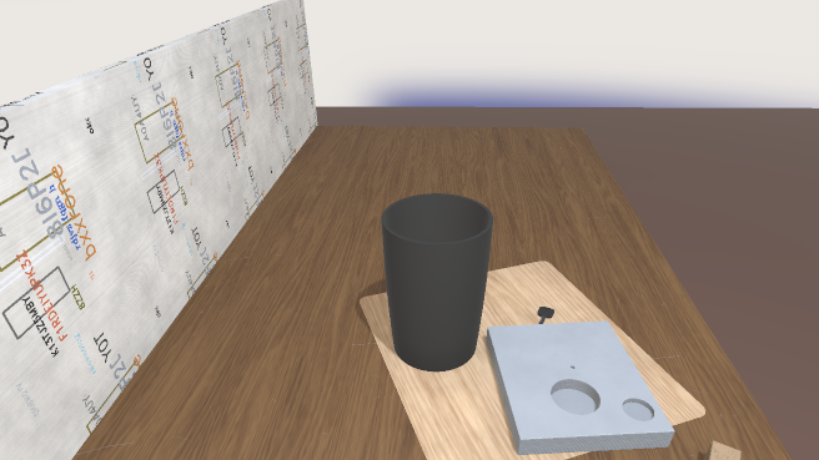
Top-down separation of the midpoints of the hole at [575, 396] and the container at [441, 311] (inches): 7.6
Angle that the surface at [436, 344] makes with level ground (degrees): 86
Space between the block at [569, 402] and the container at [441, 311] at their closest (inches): 0.5
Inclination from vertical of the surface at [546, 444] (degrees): 1
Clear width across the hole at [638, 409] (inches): 1.3
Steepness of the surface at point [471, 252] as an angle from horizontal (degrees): 90
